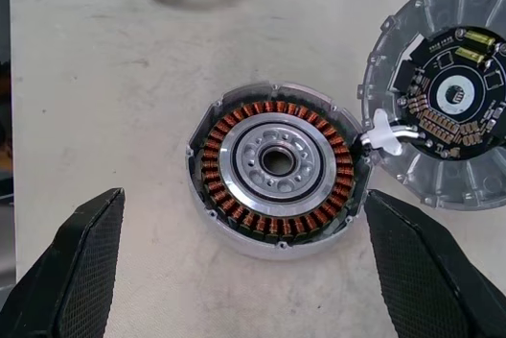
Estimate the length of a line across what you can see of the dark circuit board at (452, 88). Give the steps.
True size ~ 5.1 cm
Edges: (452, 29), (452, 158)
Size in pixels = 158 - 29 = 129 px
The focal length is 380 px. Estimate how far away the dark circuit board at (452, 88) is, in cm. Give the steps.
Distance from the camera = focal length * true size / size in pixels = 380 * 5.1 / 129 = 15.0 cm
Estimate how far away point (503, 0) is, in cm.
12.7
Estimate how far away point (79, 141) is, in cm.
22.4
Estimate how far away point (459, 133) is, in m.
0.147
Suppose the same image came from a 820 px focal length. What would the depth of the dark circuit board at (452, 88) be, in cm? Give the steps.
Distance from the camera = focal length * true size / size in pixels = 820 * 5.1 / 129 = 32.4 cm
